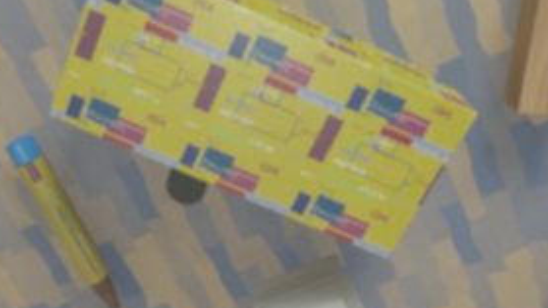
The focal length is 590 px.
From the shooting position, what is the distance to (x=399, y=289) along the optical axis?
1.175ft

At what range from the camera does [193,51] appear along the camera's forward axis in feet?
0.804

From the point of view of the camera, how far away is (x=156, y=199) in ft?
1.107

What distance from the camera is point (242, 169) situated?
0.266 m

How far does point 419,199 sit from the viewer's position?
270mm

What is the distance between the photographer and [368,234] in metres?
0.278

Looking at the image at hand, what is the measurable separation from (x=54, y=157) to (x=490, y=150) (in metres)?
0.241

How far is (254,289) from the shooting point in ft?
1.180

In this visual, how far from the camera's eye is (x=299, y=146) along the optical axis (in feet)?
0.857

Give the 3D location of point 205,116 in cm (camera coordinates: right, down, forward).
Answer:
(-3.0, -1.6, 25.6)

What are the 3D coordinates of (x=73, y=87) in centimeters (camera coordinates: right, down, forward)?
(-8.8, -2.9, 25.2)
